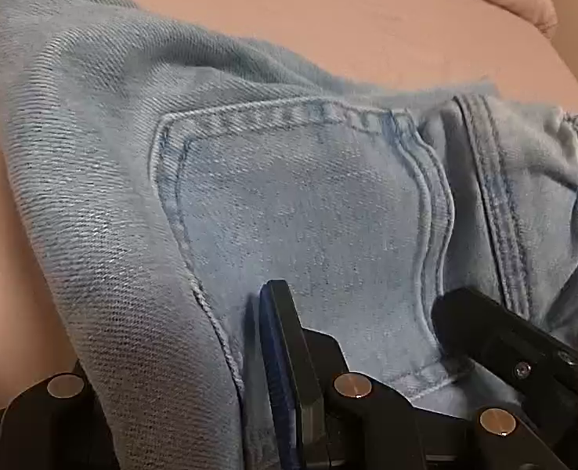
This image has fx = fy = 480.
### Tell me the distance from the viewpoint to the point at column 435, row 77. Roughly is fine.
40 centimeters

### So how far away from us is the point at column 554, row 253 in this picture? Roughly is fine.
17 centimeters

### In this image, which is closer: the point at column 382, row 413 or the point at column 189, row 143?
the point at column 382, row 413

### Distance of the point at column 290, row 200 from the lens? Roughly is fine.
14 centimeters

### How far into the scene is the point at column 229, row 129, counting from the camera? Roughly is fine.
13 centimeters

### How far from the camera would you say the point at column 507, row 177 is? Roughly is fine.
17 centimeters

